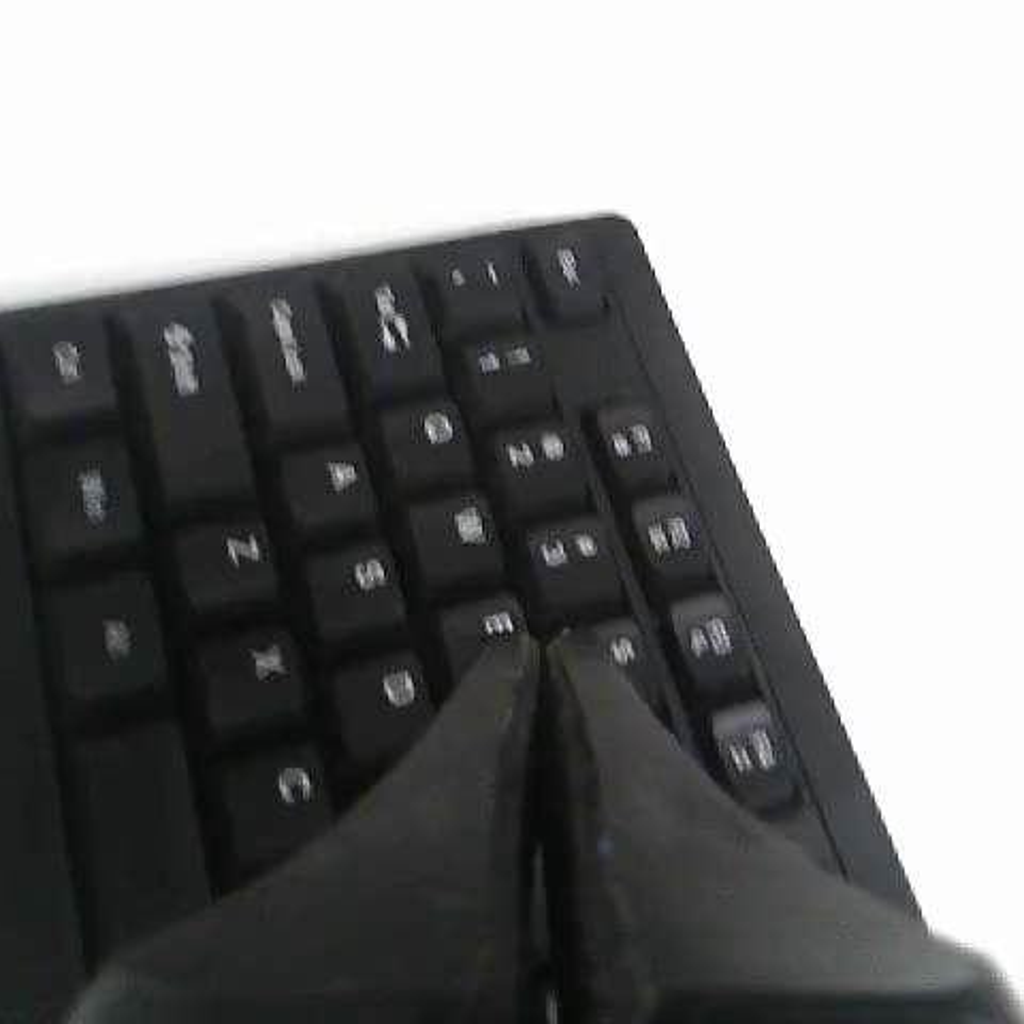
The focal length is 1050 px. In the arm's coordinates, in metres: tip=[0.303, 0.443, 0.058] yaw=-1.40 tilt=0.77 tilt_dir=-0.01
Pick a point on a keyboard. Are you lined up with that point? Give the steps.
Keyboard: at (237, 513)
Spot straight below the gripper: (460, 814)
Error right in the image ≈ -0.042 m
Error up in the image ≈ 0.047 m
Image right, in the arm's axes = (cos(yaw), sin(yaw)) = (cos(-1.40), sin(-1.40)) = (0.170, -0.985)
Image up, in the arm's axes = (-sin(yaw), cos(yaw)) = (0.985, 0.170)
Move = error right × image right + error up × image up = -0.042 × (0.170, -0.985) + 0.047 × (0.985, 0.170) = (0.039, 0.049) m
Goal = tip + move = (0.303, 0.443) + (0.039, 0.049) = (0.342, 0.492) m
Distance to move = √(0.039² + 0.049²) = 0.063 m
Lined up (within 0.02 m)? 0.063 ≥ 0.02, so no
